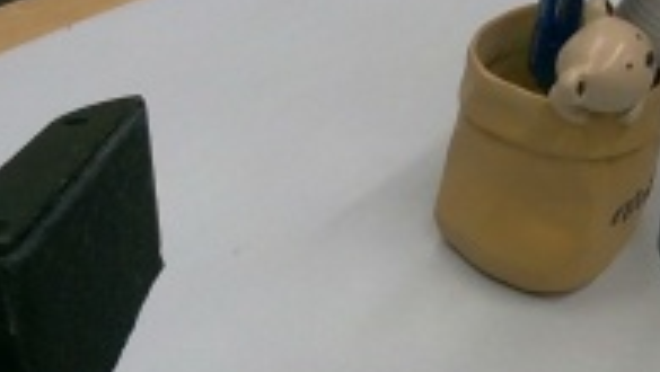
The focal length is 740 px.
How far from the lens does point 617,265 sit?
0.901 ft

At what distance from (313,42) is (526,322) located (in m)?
0.218

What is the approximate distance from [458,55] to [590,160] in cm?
18.2

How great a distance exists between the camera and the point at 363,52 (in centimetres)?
40.3

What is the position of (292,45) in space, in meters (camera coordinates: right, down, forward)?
(-0.020, -0.078, 0.411)

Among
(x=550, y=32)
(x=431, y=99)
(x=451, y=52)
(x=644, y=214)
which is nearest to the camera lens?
(x=550, y=32)

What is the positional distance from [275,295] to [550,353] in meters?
0.098

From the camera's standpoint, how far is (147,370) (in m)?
0.246

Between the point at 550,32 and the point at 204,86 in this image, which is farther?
the point at 204,86

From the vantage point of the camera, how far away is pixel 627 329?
0.251m

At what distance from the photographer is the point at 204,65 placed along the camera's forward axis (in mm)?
396

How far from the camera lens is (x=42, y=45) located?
16.42 inches

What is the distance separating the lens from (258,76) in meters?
0.387

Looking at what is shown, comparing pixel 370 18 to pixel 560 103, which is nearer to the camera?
pixel 560 103

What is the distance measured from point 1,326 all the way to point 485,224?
0.670 ft

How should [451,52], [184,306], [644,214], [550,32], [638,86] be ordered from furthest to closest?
[451,52] > [644,214] > [184,306] > [550,32] > [638,86]

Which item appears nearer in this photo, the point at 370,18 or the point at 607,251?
the point at 607,251

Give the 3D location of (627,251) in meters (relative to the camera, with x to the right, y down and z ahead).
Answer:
(0.115, 0.025, 0.280)

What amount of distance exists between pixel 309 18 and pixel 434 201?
0.175m

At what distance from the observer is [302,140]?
0.342m

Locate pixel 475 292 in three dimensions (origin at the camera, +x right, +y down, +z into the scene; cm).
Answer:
(5.3, 3.9, 26.6)

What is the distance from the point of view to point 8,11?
0.492m

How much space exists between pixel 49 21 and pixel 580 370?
0.392m
